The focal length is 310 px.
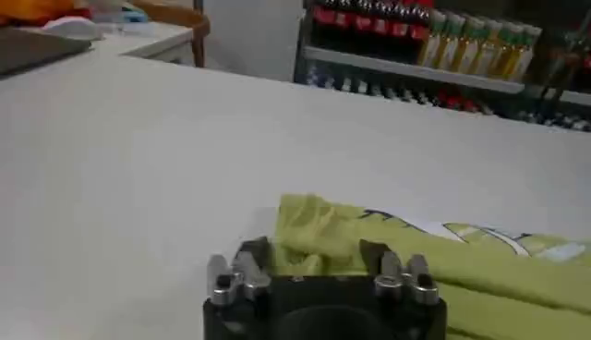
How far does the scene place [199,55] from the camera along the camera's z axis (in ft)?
4.487

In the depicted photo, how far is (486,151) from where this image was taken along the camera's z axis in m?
0.439

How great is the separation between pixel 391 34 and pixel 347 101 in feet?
2.660

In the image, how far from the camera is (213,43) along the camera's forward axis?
1827 millimetres

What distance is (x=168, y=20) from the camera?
1506mm

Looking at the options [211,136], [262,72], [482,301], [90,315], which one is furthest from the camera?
[262,72]

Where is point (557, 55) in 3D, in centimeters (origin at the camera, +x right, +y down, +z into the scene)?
(94.8, -42.8, 110.1)

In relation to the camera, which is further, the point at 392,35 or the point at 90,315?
the point at 392,35

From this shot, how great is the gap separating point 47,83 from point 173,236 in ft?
1.229

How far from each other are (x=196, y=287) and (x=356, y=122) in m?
0.348

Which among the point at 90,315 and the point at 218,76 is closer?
the point at 90,315

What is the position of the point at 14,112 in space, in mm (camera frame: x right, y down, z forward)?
(-327, -71, 351)

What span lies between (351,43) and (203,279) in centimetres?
124.0

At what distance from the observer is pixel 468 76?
1.214 meters

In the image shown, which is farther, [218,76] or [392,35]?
[392,35]

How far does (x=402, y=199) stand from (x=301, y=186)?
10.4cm

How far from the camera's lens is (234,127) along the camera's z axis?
1.297 feet

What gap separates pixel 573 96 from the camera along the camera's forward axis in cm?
121.0

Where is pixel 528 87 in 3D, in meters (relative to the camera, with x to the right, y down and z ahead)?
(0.934, -0.347, 1.214)

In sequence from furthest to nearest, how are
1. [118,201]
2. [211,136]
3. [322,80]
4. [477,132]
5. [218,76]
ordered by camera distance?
1. [322,80]
2. [218,76]
3. [477,132]
4. [211,136]
5. [118,201]

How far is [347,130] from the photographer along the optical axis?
1.429 ft

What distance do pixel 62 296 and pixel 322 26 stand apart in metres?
1.249

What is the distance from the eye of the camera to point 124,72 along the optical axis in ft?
1.672
